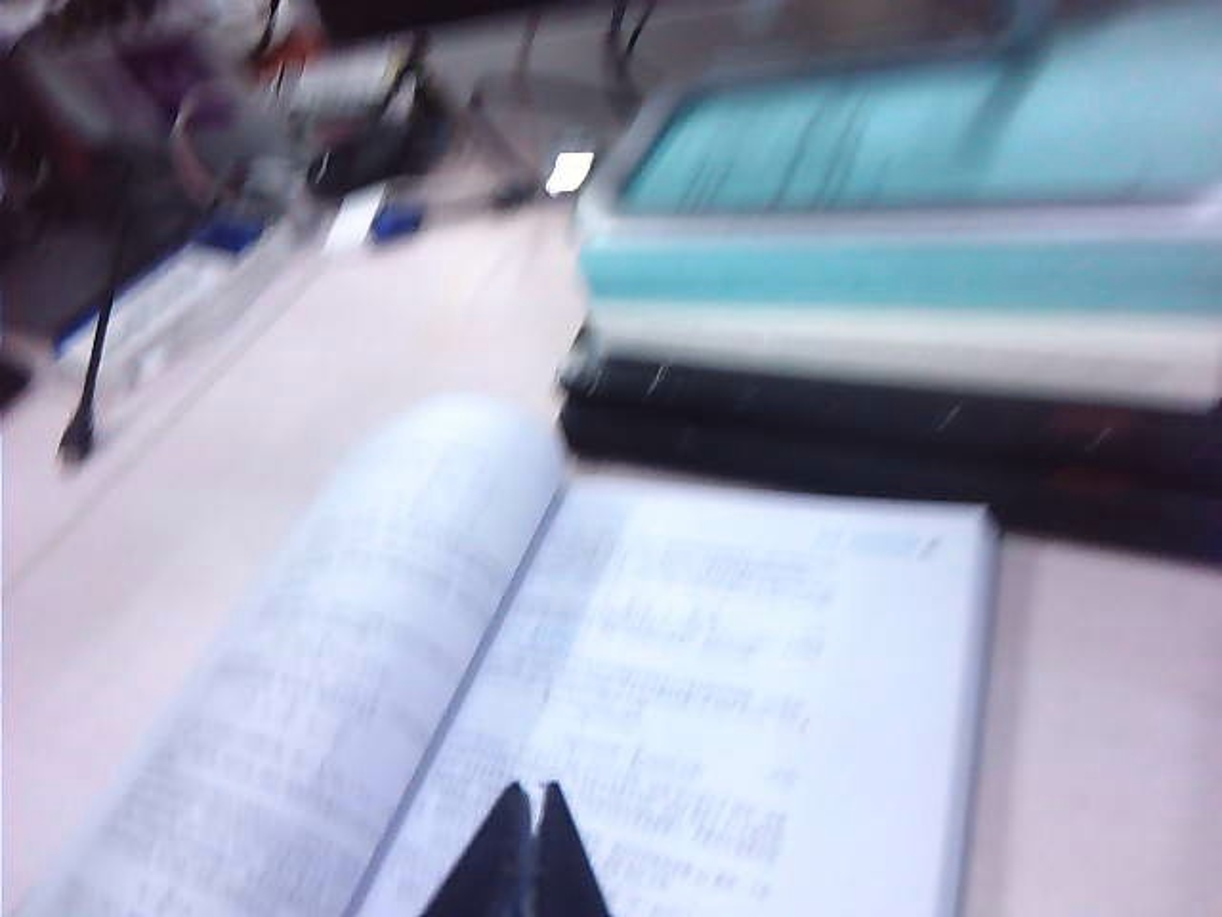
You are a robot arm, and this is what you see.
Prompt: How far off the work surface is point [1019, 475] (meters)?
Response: 0.03

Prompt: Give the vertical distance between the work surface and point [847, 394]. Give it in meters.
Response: 0.04

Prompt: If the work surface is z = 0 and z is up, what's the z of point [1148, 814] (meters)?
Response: 0.00

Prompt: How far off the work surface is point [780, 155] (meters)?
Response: 0.10

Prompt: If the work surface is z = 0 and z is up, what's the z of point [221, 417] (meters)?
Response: 0.00

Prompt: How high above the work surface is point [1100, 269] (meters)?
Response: 0.09

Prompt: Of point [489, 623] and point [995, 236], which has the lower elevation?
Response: point [489, 623]

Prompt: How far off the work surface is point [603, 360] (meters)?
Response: 0.05

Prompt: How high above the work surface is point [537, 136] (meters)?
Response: 0.03

